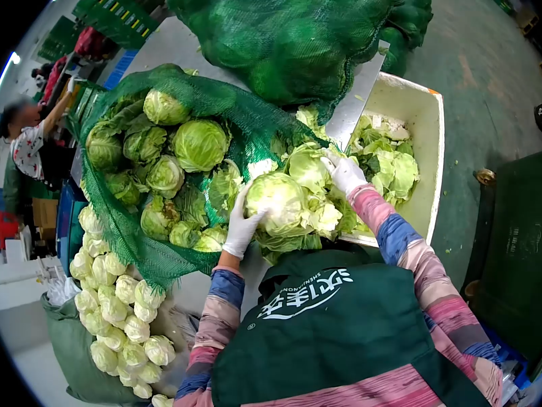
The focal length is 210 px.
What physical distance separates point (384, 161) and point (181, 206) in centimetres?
74.0

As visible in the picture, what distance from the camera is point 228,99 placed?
1.461 feet

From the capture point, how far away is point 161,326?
2.188ft

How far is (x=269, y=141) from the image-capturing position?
580 millimetres

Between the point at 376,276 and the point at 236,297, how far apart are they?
28.7 cm

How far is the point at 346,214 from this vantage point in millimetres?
640

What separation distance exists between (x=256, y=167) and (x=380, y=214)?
36.1 centimetres

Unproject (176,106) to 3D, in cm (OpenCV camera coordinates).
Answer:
(-23.8, -23.8, 43.5)

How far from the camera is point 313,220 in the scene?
52.3cm

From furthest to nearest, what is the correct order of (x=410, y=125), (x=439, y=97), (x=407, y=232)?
(x=410, y=125), (x=439, y=97), (x=407, y=232)

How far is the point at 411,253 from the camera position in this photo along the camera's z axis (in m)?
0.271

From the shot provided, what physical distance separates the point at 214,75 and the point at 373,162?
2.280ft

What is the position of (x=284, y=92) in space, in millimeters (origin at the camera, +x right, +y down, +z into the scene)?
(30, -282, 474)

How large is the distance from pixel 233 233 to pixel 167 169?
297 millimetres

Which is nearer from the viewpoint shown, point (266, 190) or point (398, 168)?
point (266, 190)

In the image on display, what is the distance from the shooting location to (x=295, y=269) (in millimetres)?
436

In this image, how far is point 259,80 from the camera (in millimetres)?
469

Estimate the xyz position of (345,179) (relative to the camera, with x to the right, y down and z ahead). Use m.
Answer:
(0.162, -0.054, 0.434)

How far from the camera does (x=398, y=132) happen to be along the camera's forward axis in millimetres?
901

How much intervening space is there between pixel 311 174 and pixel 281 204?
0.475ft

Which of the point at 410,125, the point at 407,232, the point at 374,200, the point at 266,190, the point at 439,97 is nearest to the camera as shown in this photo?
the point at 407,232

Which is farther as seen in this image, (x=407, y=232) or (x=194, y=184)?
(x=194, y=184)

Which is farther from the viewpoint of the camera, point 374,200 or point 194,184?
point 194,184
